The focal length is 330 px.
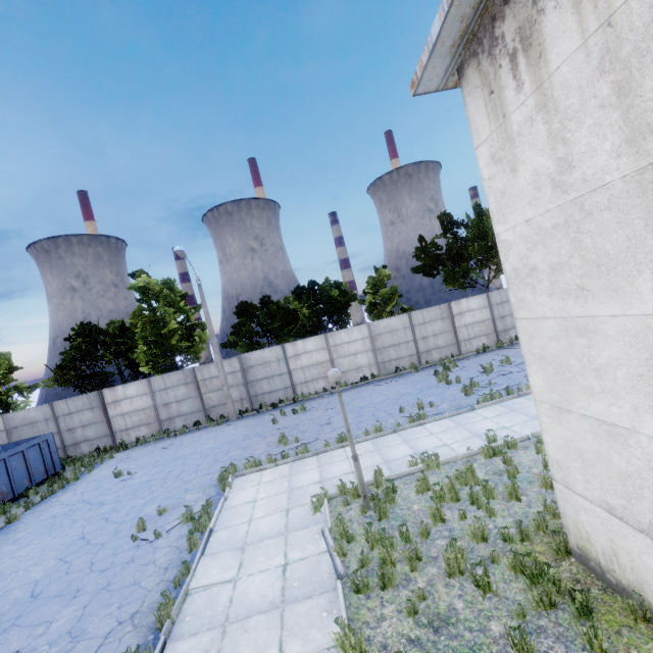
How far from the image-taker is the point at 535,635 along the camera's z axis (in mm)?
4273

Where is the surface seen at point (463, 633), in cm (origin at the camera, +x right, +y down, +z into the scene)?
(190, 424, 452)

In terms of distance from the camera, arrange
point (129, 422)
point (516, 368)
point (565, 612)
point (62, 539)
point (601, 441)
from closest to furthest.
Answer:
1. point (601, 441)
2. point (565, 612)
3. point (62, 539)
4. point (516, 368)
5. point (129, 422)

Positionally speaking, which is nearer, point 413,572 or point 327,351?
point 413,572

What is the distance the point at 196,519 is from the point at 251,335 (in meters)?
15.8

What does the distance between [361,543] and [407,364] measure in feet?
53.3

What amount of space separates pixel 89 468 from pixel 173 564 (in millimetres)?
12302

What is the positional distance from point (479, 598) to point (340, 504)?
12.8 feet

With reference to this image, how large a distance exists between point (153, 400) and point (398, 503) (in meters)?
18.0

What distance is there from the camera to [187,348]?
899 inches

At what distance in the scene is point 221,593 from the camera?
633cm

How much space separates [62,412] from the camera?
20.1m

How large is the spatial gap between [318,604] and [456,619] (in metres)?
2.23

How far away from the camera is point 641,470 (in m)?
3.72

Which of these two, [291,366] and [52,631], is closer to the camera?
[52,631]

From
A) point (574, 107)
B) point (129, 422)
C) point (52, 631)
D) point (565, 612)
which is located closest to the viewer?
point (574, 107)

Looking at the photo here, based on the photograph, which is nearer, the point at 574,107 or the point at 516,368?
the point at 574,107

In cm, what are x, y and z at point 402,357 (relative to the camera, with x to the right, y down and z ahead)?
(514, 211, 2209)

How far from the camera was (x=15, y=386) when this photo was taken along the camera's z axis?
22.3 metres

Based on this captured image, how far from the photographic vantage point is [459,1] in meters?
4.05

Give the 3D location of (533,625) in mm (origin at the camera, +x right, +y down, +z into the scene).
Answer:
(2778, 4027, 4391)

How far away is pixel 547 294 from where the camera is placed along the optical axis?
4.43 metres

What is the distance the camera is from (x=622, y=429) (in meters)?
3.82
